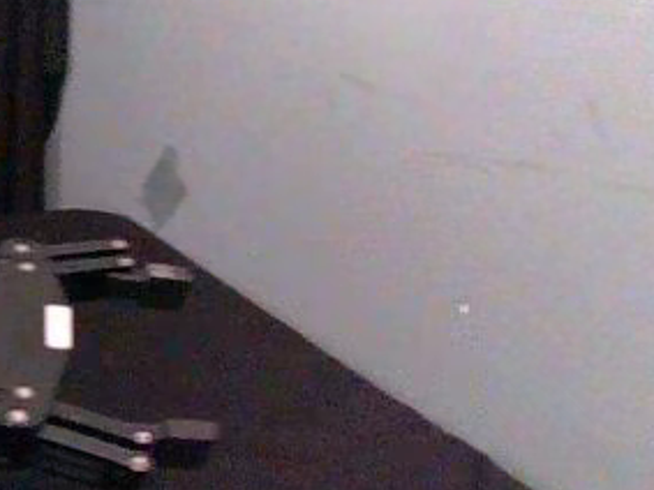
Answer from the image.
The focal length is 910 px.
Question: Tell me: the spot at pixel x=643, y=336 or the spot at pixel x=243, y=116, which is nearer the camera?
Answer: spot at pixel x=643, y=336

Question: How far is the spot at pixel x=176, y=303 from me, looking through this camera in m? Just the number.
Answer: 0.356

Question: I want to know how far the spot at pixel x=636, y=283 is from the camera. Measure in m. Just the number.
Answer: 0.468

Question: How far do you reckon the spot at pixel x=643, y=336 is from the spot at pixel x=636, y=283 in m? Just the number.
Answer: 0.026

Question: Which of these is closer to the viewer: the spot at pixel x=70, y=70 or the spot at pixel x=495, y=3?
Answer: spot at pixel x=495, y=3

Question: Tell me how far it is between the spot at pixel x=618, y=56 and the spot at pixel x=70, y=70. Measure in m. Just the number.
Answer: 0.590

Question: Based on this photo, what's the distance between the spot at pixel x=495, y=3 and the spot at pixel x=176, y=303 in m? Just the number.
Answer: 0.263

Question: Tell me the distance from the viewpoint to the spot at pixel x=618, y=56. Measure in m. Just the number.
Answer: 0.463

